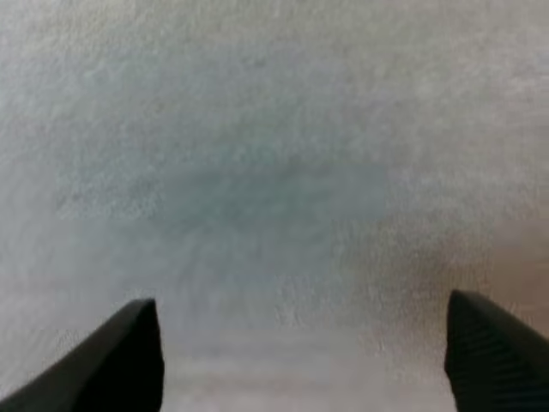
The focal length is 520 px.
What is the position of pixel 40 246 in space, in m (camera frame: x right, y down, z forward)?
(-0.178, 0.024, 0.391)

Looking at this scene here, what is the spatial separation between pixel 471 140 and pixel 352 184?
0.078 meters

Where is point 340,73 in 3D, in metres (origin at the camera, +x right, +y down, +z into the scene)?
(0.041, -0.097, 0.362)

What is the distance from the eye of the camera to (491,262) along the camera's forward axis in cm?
30.7

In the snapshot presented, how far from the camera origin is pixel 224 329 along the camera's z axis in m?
0.336

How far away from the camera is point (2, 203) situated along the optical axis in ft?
1.348

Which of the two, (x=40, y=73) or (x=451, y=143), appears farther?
(x=40, y=73)

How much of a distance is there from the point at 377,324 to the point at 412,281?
0.033 metres

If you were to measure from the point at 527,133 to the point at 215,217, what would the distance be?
205 millimetres

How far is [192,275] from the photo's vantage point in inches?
13.81

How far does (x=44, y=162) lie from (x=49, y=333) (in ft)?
0.434

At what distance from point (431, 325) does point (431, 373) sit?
0.027 metres

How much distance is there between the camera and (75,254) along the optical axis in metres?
0.381

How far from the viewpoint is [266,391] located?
1.047 feet

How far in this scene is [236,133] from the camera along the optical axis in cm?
37.0

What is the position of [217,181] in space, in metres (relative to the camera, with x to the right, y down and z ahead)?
(-0.044, -0.023, 0.364)

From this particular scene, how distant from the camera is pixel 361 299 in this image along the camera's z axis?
319mm

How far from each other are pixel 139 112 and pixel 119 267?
0.387 ft

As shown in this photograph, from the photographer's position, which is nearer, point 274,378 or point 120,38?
point 274,378

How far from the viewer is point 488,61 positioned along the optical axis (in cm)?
33.7
